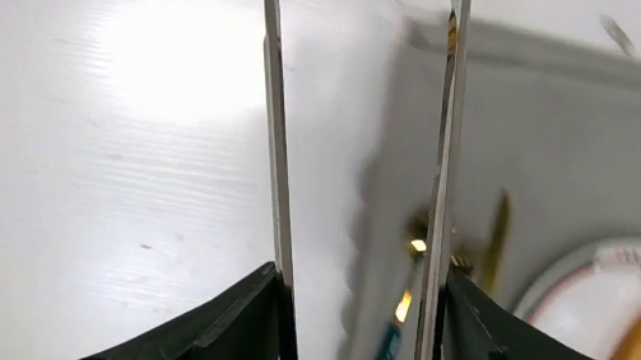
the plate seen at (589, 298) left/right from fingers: Right: 19 centimetres.
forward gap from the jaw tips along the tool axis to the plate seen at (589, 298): 14 centimetres.
